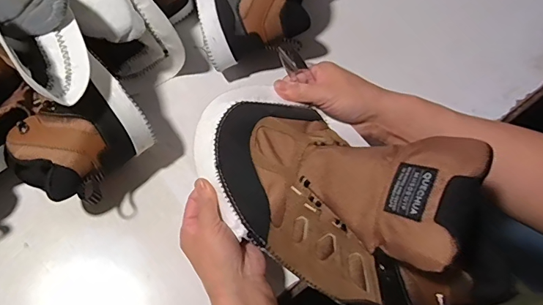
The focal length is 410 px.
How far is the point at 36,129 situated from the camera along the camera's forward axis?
0.374 metres

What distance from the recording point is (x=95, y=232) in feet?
1.401

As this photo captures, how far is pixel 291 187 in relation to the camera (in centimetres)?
37.8

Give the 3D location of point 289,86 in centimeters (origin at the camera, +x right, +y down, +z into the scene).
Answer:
(1.8, -6.9, 43.5)

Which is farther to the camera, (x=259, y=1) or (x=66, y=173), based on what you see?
(x=259, y=1)

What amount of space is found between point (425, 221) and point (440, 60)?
319mm

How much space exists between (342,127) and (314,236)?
123mm

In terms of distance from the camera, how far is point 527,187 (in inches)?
15.62

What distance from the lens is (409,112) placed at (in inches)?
16.44

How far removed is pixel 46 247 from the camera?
0.417 meters

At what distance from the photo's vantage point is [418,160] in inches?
12.68

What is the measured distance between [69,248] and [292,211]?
242mm

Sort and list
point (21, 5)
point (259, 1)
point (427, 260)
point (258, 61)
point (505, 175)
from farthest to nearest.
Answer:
1. point (258, 61)
2. point (259, 1)
3. point (505, 175)
4. point (21, 5)
5. point (427, 260)

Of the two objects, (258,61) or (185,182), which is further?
(258,61)

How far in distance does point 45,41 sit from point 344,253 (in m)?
0.336

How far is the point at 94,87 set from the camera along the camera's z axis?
1.235ft

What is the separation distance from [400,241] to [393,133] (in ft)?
0.489

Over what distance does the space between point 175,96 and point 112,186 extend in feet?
0.445

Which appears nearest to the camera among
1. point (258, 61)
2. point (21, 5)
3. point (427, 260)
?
point (427, 260)

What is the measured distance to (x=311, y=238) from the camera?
382 millimetres

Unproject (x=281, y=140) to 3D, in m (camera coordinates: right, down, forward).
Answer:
(0.008, -0.012, 0.389)

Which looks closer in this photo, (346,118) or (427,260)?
(427,260)

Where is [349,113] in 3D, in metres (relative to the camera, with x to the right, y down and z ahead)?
(0.076, -0.039, 0.427)
